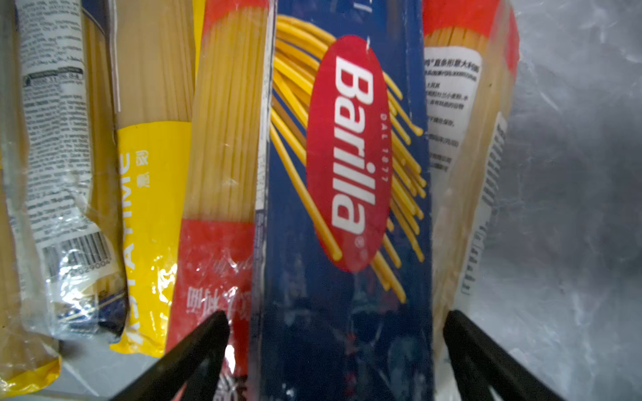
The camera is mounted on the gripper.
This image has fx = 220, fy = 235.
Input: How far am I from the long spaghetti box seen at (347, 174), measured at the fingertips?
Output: 5.9 centimeters
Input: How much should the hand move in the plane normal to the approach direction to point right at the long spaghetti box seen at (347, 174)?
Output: 0.5 centimeters right, 5.8 centimeters up
